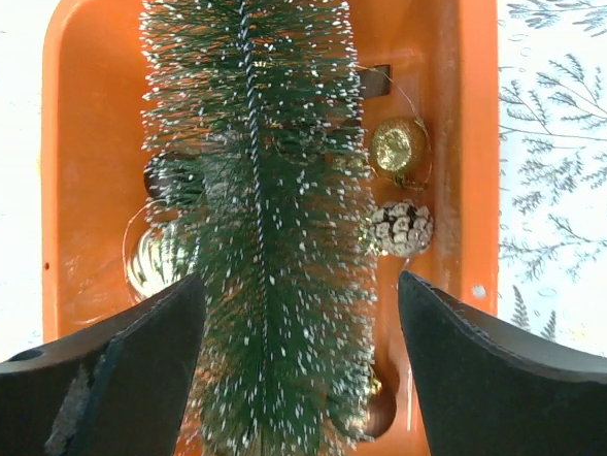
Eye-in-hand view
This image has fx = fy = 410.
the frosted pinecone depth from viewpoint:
255 millimetres
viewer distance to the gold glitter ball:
256 millimetres
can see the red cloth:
no
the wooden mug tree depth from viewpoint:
no wooden mug tree in view
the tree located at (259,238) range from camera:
188 millimetres
